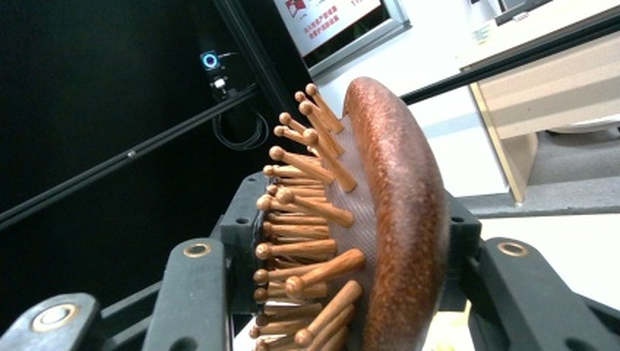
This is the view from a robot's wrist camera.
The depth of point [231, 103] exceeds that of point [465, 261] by 1.36 meters.
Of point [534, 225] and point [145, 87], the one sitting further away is point [145, 87].
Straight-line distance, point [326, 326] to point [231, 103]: 1.47 meters.
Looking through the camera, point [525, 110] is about 1.24 meters away.
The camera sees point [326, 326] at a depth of 0.07 meters.
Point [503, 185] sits 1.41 meters from the camera.
